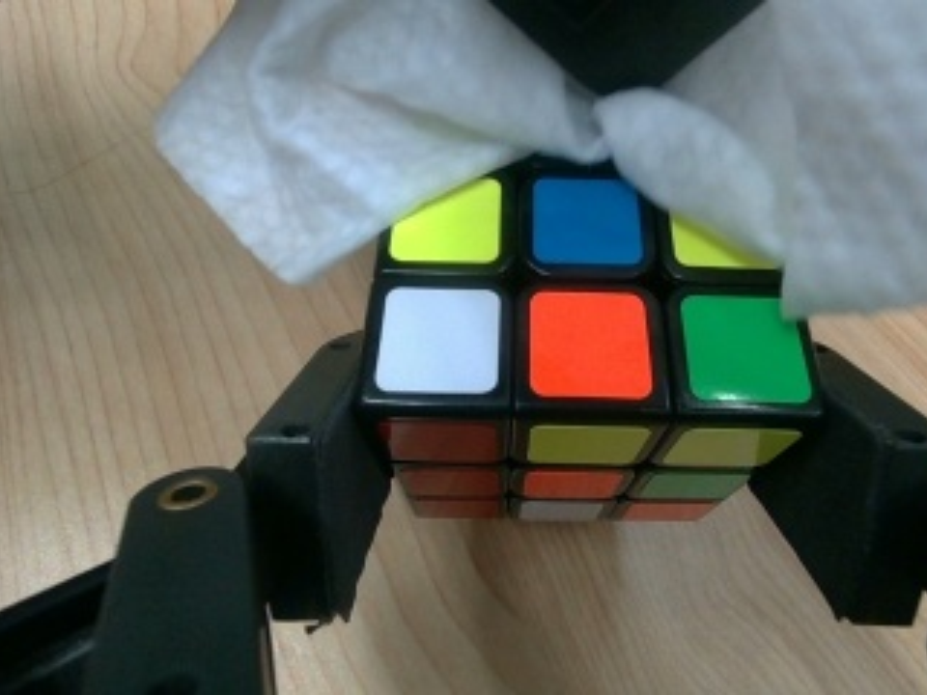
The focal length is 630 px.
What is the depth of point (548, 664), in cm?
13.1
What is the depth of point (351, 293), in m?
0.178
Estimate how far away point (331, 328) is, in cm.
17.1
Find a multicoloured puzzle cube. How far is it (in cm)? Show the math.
Position in the image: (589, 363)
Edge pixels: (366, 340), (809, 340)
Apparent span = 809 - 366 = 443 px
Physical span ≈ 5.4 cm
Distance from the camera = focal length × physical span / apparent span = 630 × 5.4 / 443 = 7.7 cm
